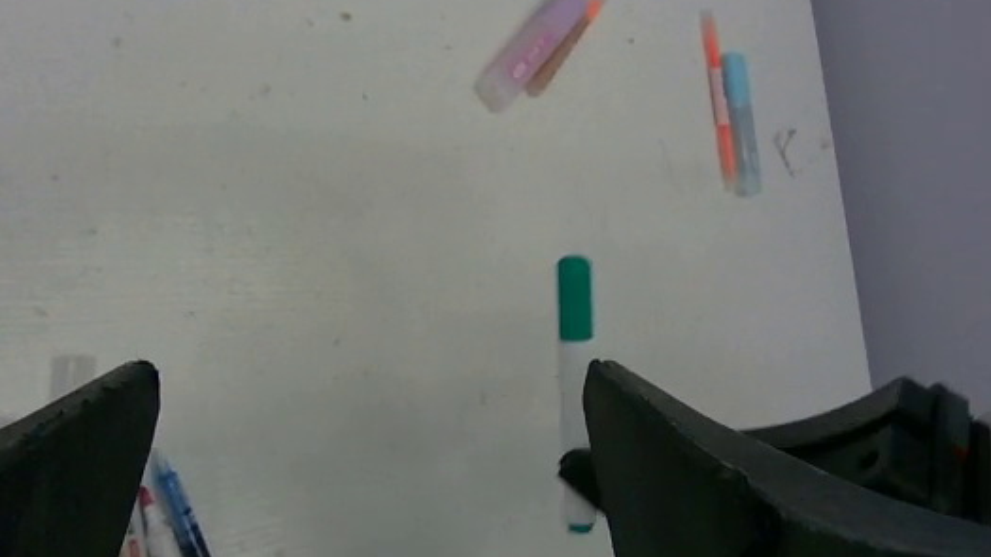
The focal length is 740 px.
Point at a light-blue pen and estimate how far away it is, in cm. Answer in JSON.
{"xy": [737, 82], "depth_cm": 60.7}
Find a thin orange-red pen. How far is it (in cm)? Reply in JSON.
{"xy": [706, 17], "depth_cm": 61.3}
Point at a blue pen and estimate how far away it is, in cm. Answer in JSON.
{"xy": [187, 531], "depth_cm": 32.1}
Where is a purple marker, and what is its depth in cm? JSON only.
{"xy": [555, 17], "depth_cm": 48.8}
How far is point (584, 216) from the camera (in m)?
0.497
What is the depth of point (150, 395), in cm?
14.4
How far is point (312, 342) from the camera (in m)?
0.374
